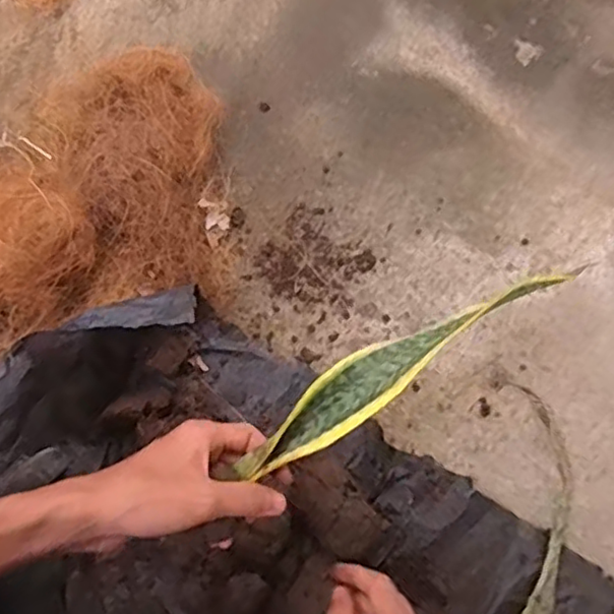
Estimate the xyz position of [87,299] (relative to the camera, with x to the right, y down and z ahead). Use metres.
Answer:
(-0.207, -0.008, 0.582)

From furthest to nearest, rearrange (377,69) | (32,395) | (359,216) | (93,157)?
(377,69), (359,216), (93,157), (32,395)

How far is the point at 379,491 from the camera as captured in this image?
1.974 ft

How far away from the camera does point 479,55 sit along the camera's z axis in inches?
31.80

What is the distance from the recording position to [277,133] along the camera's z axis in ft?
2.361

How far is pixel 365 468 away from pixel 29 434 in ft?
0.999

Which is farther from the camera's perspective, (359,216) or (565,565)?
(359,216)

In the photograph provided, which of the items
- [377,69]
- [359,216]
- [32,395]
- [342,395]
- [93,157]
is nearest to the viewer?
[342,395]

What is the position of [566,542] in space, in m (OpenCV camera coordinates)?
(0.215, 0.197, 0.607)

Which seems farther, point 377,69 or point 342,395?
point 377,69

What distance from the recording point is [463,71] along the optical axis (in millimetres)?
791

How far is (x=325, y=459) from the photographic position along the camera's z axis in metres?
0.604

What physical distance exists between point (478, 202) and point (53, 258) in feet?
1.493

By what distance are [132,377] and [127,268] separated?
0.103 meters

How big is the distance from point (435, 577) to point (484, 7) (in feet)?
2.196

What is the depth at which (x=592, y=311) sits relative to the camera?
0.705 m

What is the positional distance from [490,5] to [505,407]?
515 millimetres

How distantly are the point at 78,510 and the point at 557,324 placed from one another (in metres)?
0.515

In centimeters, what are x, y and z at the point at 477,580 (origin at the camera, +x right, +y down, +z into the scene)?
(13.9, 22.9, 59.5)

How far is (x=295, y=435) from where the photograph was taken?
435mm

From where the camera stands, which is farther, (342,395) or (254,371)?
(254,371)

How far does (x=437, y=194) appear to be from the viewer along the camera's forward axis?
728 mm

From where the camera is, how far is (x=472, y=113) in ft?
2.524
